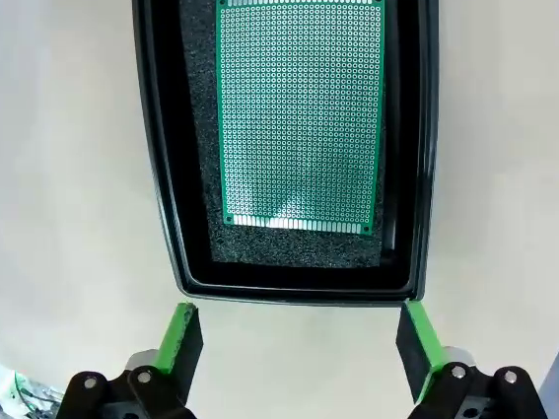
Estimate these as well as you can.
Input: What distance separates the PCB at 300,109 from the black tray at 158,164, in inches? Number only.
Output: 3.0
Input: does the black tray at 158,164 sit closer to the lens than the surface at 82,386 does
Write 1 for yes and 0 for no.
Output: 0
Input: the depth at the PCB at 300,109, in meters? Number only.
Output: 0.169
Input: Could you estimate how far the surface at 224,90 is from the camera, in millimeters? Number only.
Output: 171
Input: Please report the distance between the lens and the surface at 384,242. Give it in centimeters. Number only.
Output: 18.8
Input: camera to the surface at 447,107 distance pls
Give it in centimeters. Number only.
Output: 16.5
